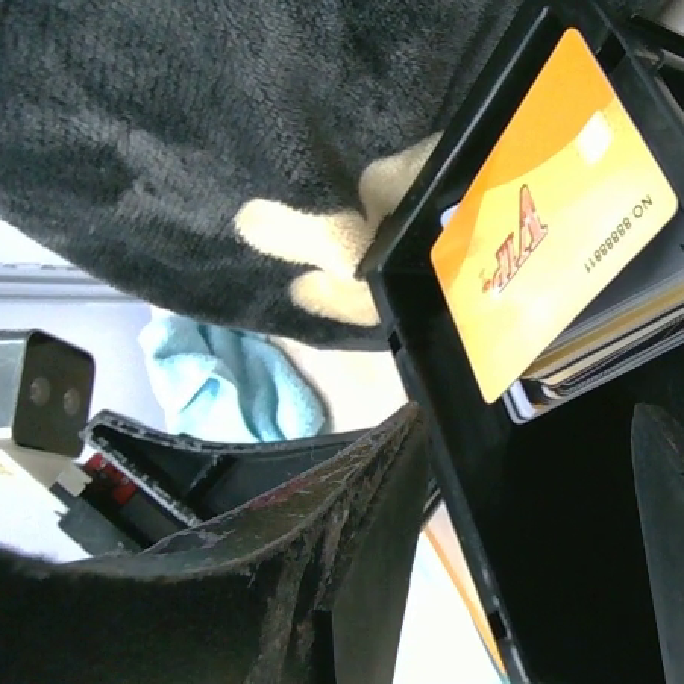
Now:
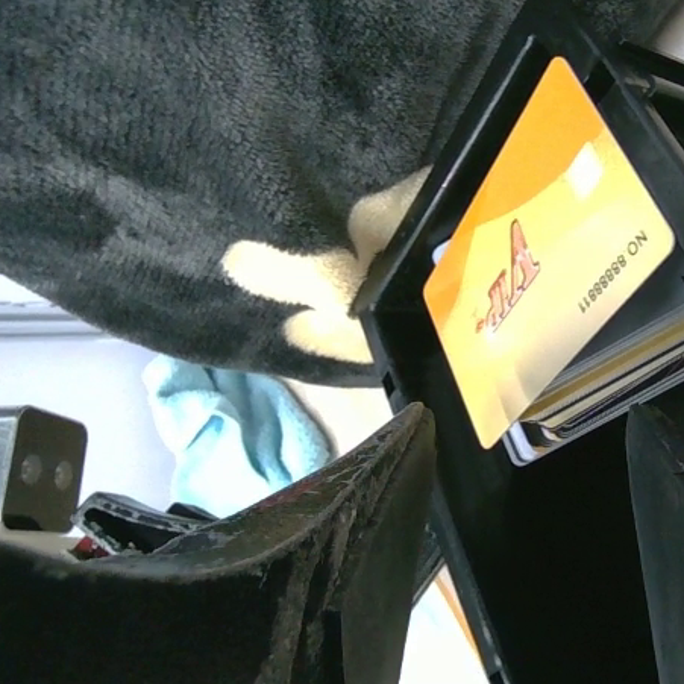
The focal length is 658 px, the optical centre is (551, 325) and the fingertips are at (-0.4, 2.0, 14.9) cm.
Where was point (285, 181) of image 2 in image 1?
[303, 140]
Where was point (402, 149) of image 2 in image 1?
[415, 114]
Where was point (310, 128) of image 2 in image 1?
[329, 89]
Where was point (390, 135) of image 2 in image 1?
[404, 100]
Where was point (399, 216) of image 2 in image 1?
[409, 179]
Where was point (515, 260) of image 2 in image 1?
[524, 223]
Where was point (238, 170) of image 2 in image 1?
[259, 128]
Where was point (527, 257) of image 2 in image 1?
[535, 220]
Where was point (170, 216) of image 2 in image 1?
[188, 172]
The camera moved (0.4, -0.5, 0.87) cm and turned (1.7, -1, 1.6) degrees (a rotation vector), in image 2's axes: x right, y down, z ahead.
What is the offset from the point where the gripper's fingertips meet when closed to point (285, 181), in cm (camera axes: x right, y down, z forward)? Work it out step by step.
Same point in image 1: (303, 140)
Lens distortion: small
Without the rotation = (303, 140) rotated by (-1.7, 1, -1.6) degrees = (313, 169)
Disparity in x = 313 - 285 = 28 px
Pixels from centre = 313 - 551 = -238 px
Depth = (focal length * move right - pixels from centre * move ahead) / disparity = (658 * 0.4 - (-238) * 0.87) / 28 = (263.2 - (-207.06)) / 28 = 470.26 / 28 = 16.8 cm
Right of the camera = (x - centre x) * depth / focal length = (285 - 551) * 16.8 / 658 = -6.8 cm
Down from the camera = (y - centre y) * depth / focal length = (181 - 325) * 16.8 / 658 = -3.7 cm
From the fingertips = (right, down, depth) - fingertips = (-6.8, -3.7, 16.8) - (-0.4, 2.0, 14.9) = (-6.4, -5.7, 1.9) cm
Between the fingers? no
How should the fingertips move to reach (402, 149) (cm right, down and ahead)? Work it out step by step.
Same point in image 1: (415, 114)
Lens distortion: small
Without the rotation = (415, 114) rotated by (-1.7, 1, -1.6) degrees = (423, 140)
Disparity in x = 423 - 402 = 21 px
Pixels from centre = 423 - 551 = -128 px
Depth = (focal length * move right - pixels from centre * move ahead) / disparity = (658 * 0.4 - (-128) * 0.87) / 21 = (263.2 - (-111.36)) / 21 = 374.56 / 21 = 17.8 cm
Right of the camera = (x - centre x) * depth / focal length = (402 - 551) * 17.8 / 658 = -4.0 cm
Down from the camera = (y - centre y) * depth / focal length = (149 - 325) * 17.8 / 658 = -4.8 cm
From the fingertips = (right, down, depth) - fingertips = (-4.0, -4.8, 17.8) - (-0.4, 2.0, 14.9) = (-3.6, -6.8, 2.9) cm
Between the fingers? no
